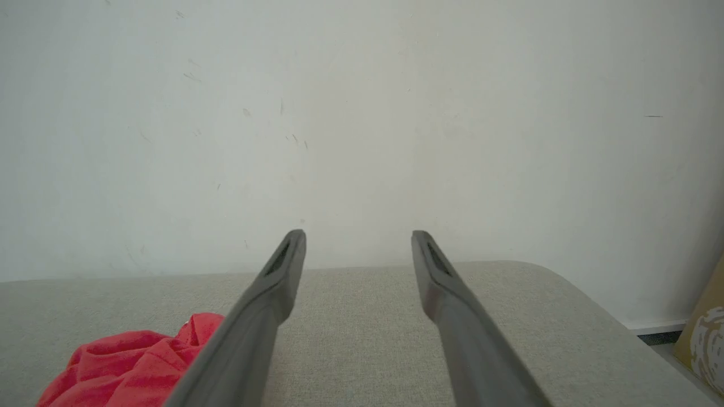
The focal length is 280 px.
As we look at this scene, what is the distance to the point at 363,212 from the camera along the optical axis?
0.551 m

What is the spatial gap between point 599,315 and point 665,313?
1.868 ft

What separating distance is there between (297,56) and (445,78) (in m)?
0.249

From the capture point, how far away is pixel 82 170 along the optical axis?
0.518 m

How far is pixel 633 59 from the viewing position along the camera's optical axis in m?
0.459

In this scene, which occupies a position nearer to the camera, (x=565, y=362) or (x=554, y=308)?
(x=565, y=362)

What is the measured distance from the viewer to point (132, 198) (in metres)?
0.538

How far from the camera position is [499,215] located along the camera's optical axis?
1.821 feet

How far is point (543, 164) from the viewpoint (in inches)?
20.49

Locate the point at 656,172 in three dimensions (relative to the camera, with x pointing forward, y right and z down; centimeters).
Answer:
(53.0, 59.4, -6.2)

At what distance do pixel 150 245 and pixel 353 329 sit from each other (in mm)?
507

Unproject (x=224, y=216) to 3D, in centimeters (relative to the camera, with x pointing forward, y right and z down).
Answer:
(55.2, -26.9, 2.7)

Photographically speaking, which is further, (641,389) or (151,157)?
(151,157)

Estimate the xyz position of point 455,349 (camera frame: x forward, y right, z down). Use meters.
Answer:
(0.069, 0.024, 0.036)

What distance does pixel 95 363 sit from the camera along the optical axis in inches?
8.40

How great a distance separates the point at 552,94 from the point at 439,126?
0.672 feet

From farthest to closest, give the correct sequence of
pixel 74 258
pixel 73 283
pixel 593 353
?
1. pixel 74 258
2. pixel 73 283
3. pixel 593 353

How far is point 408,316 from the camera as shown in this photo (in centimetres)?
33.6

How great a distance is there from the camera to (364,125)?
0.492 meters

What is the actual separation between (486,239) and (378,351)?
38.4 cm

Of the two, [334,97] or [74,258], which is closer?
[334,97]

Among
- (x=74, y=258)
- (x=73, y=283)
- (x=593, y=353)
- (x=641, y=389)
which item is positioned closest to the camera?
(x=641, y=389)

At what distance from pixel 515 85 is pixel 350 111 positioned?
287 millimetres
